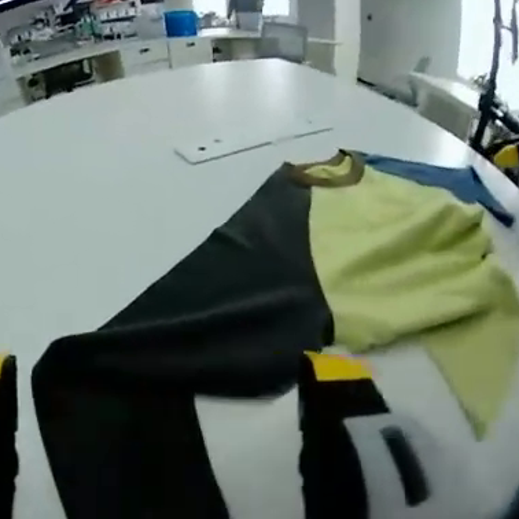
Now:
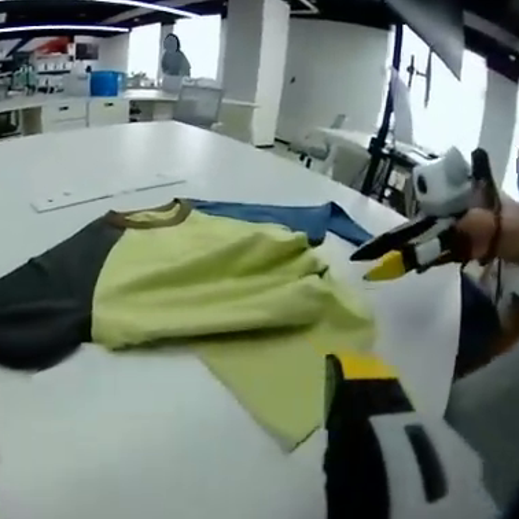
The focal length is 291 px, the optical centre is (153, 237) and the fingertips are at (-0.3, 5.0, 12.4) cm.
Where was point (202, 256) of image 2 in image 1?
[408, 227]
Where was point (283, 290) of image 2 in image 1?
[477, 271]
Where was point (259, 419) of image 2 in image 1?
[469, 411]
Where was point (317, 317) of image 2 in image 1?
[495, 302]
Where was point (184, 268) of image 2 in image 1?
[397, 242]
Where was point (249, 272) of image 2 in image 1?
[440, 247]
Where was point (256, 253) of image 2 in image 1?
[448, 225]
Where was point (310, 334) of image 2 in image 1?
[488, 321]
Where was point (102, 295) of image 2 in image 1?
[329, 281]
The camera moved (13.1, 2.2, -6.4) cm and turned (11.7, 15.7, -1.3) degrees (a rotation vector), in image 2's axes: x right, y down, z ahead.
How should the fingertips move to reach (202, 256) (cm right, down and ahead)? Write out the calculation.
Same point in image 1: (408, 227)
Lens distortion: too large to triangulate
Estimated depth ≈ 32.0 cm
Right of the camera = (x − centre x) × depth / focal length = (202 − 153) × 32.0 / 291 = 5.4 cm
Down from the camera = (y − centre y) × depth / focal length = (256 − 237) × 32.0 / 291 = 2.1 cm
Offset = (right, down, depth) − fingertips = (5.4, 2.1, 32.0) − (-0.3, 5.0, 12.4) = (5.7, -2.9, 19.6) cm
Between the fingers? no
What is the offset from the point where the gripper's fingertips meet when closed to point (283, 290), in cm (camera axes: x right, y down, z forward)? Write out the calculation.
Same point in image 1: (477, 271)
Lens distortion: too large to triangulate
Estimated depth ≈ 26.4 cm
Right of the camera ≈ 12.9 cm
Down from the camera ≈ 5.3 cm
Offset = (right, down, depth) − fingertips = (12.9, 5.3, 26.4) − (-0.3, 5.0, 12.4) = (13.2, 0.3, 14.0) cm
Between the fingers? no
